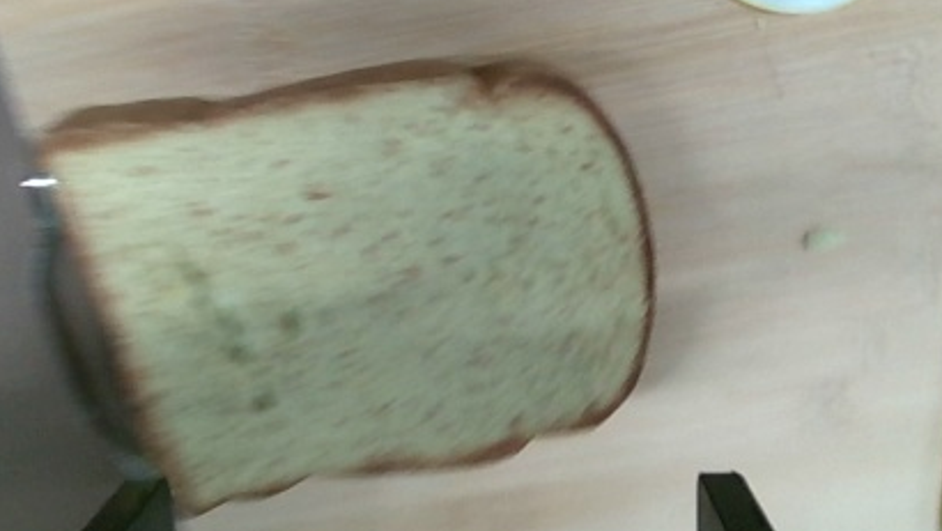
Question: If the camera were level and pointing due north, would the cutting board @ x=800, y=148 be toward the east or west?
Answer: east

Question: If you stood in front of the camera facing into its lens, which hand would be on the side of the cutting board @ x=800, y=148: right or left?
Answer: left

